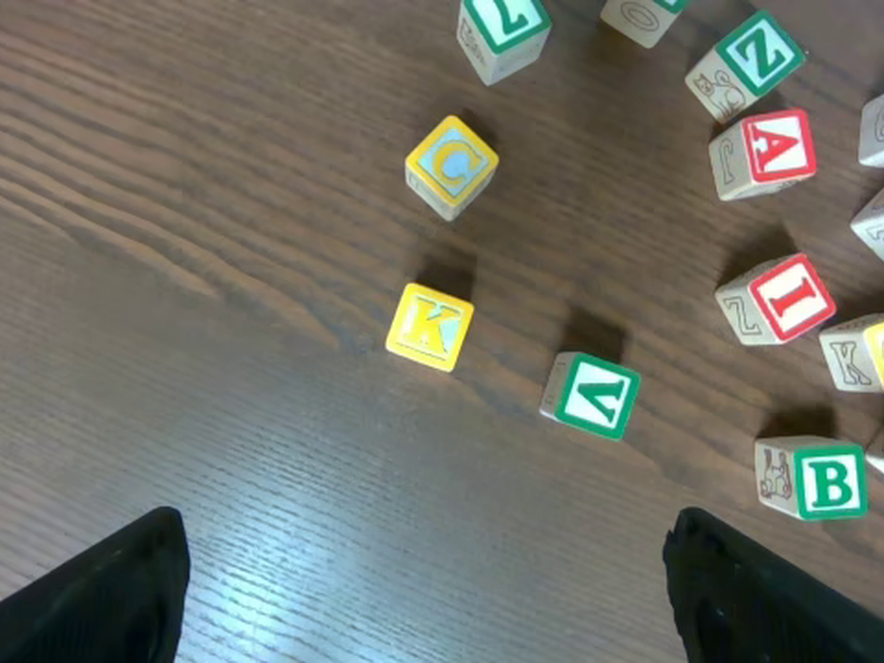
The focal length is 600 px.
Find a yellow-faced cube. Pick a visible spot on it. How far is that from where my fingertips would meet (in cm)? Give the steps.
Where the fingertips would meet: at (416, 544), depth ≈ 9.5 cm
Yellow-faced cube: at (431, 319), depth ≈ 25.0 cm
Ahead = object depth − fingertip depth = 25.0 − 9.5 = 15.5 cm
Right of the fingertips ≈ 0.5 cm
Down from the fingertips ≈ -3.9 cm
Distance = √(ahead² + right² + down²) = √(15.5² + 0.5² + (-3.9)²) = 16.0 cm
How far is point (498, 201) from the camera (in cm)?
28.3
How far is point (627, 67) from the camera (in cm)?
28.7
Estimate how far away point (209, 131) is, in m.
0.282
